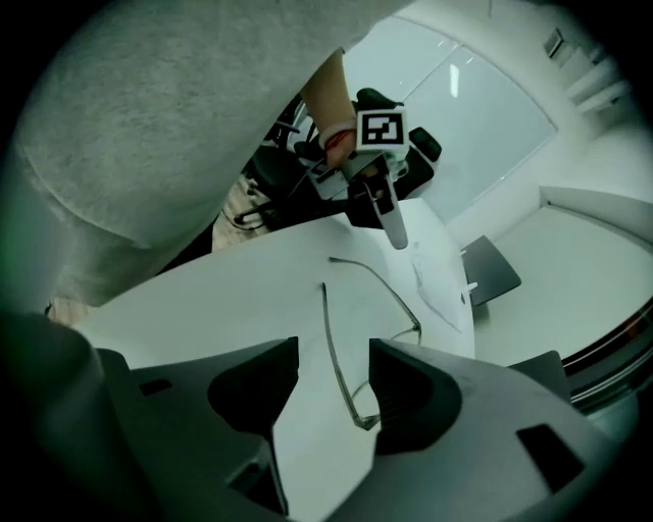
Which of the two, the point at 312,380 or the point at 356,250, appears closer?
the point at 312,380

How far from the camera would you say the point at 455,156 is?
1.04 meters

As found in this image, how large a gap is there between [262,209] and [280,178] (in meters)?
0.40

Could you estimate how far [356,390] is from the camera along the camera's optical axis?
142 mm

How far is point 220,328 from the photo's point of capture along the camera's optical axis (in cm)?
11.1

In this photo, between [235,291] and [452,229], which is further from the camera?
[452,229]

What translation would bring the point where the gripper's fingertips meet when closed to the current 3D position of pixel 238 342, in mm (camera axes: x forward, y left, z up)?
(7, 72, -15)

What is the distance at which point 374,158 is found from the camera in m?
0.16

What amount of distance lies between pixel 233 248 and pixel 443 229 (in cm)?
139.5

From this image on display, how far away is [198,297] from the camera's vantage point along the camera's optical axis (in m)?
0.11

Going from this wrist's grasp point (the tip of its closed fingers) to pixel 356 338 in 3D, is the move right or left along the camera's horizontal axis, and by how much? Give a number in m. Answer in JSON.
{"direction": "right", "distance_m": 0.040}

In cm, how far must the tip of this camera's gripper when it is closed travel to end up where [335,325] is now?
7.0

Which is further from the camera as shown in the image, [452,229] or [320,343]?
[452,229]

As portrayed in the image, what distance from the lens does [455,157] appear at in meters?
1.05

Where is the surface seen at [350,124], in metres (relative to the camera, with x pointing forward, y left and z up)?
(0.166, -0.028, 0.186)

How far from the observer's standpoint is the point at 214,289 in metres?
0.12

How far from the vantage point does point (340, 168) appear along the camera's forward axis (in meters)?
0.20

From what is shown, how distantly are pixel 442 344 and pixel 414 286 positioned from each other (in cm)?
15.0

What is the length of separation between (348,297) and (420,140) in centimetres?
169.1

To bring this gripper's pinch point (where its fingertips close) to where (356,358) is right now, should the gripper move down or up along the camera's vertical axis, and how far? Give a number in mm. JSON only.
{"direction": "down", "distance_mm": 59}

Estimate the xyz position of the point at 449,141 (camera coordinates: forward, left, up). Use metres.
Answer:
(1.009, -1.138, 1.158)

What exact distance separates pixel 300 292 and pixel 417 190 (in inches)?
68.57

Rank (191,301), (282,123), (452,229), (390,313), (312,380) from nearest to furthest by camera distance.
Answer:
(191,301) < (312,380) < (390,313) < (282,123) < (452,229)

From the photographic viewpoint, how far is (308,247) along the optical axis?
20.9 centimetres

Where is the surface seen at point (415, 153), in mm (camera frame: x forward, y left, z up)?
(1164, -813, 1035)

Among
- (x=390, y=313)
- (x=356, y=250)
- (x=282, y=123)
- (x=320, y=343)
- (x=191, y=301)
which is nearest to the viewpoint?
(x=191, y=301)

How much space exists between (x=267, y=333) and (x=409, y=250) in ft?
1.32
